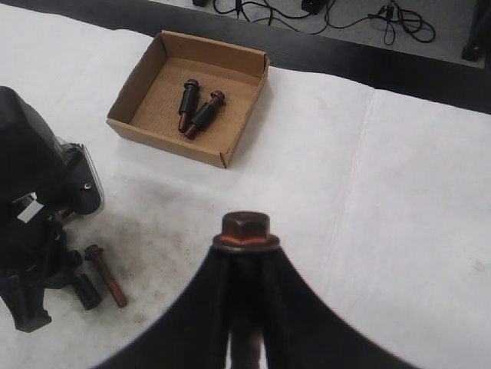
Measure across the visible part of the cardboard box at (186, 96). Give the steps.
Real size ≈ 15.8 cm
Opposite edges: (170, 152), (204, 38)
Apparent size = √((204 - 170)² + (152 - 38)²) = 119 px
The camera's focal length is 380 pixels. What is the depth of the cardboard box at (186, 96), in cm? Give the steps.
Distance = focal length × real size / apparent size = 380 × 15.8 / 119 = 50.5 cm
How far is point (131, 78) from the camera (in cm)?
48.4
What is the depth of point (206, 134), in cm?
47.8
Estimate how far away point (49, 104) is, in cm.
52.3
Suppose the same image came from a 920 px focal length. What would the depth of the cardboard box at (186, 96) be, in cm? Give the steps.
Distance = focal length × real size / apparent size = 920 × 15.8 / 119 = 122.2 cm
